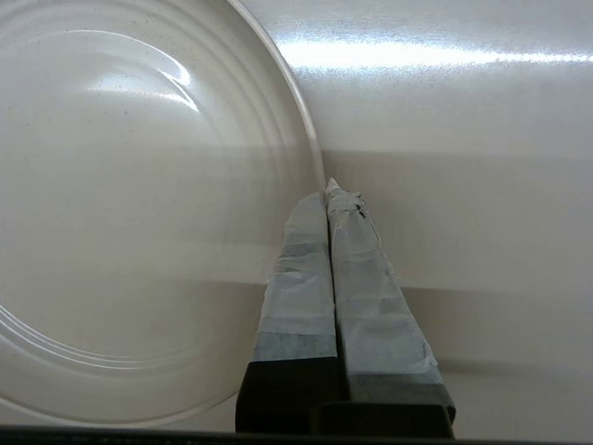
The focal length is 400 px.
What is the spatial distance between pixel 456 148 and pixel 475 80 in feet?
0.085

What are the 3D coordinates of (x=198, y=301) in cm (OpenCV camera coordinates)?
(-4.4, 3.6, 17.8)

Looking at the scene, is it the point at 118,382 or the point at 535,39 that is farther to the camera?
the point at 118,382

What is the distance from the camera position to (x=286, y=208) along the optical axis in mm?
163

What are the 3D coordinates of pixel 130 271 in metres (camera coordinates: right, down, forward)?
(-0.075, 0.022, 0.176)

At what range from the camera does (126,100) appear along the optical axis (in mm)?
159

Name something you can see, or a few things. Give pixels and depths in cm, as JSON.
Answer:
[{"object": "dish", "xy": [82, 204], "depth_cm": 17.0}]

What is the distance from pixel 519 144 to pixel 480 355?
0.094 m

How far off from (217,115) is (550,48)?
130 millimetres

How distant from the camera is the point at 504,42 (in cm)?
14.7

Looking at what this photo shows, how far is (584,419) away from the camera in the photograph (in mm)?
181

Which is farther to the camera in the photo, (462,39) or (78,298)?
(78,298)

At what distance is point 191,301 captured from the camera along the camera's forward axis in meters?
0.178

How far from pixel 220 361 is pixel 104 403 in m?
0.062

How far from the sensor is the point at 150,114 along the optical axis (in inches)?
6.30

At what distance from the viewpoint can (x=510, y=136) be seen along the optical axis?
0.154 m

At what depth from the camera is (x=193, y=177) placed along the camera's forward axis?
0.541 feet
